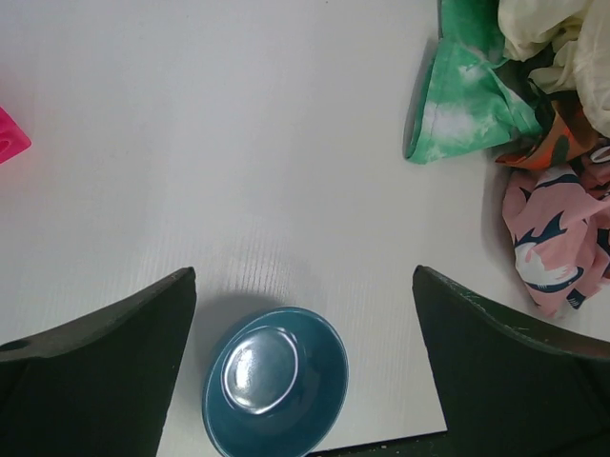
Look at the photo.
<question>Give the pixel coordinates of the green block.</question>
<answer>This image doesn't seem to have a green block in it.</answer>
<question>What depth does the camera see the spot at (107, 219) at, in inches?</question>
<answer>10.1 in</answer>
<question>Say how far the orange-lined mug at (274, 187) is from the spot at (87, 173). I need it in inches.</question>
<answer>I don't see an orange-lined mug.</answer>
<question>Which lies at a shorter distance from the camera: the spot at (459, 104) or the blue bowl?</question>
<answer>The blue bowl</answer>
